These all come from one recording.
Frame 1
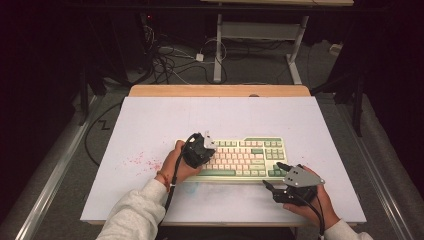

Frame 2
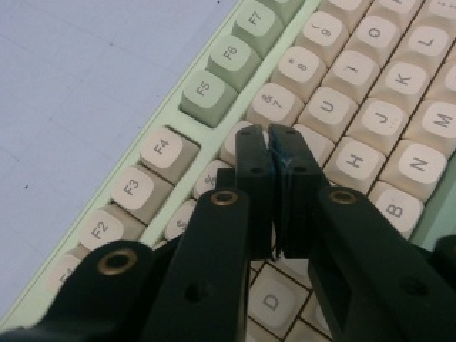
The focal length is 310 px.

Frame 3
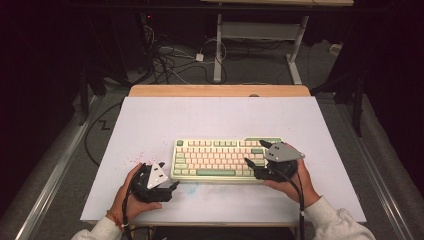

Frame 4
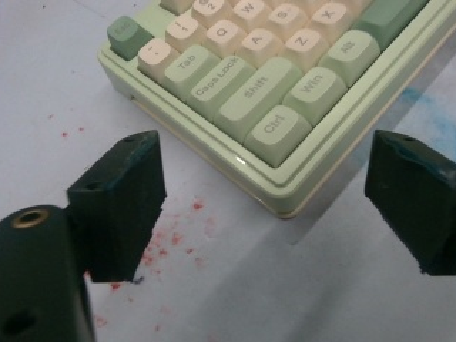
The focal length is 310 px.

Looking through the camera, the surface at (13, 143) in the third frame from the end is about 19.6 centimetres away.
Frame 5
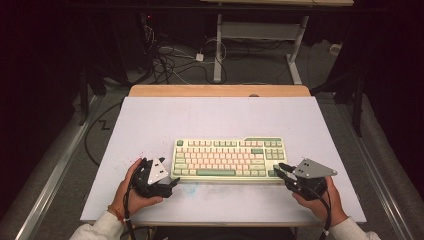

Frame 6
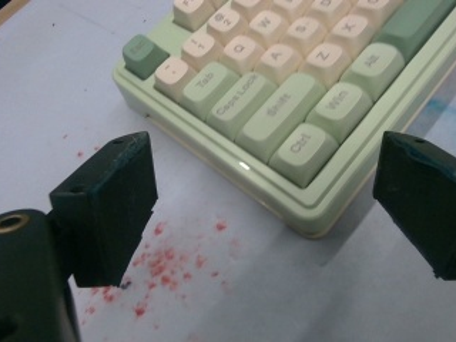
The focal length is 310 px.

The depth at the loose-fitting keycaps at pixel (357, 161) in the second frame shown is 10.7 centimetres.
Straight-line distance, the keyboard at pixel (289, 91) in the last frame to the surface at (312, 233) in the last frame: 5.8 centimetres.
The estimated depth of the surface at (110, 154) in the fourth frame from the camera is 9.1 centimetres.
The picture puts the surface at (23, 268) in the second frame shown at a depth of 16.6 centimetres.
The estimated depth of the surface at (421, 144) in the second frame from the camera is 10.3 centimetres.
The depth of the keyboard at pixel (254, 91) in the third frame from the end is 12.8 centimetres.
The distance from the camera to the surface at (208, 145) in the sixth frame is 13.7 centimetres.
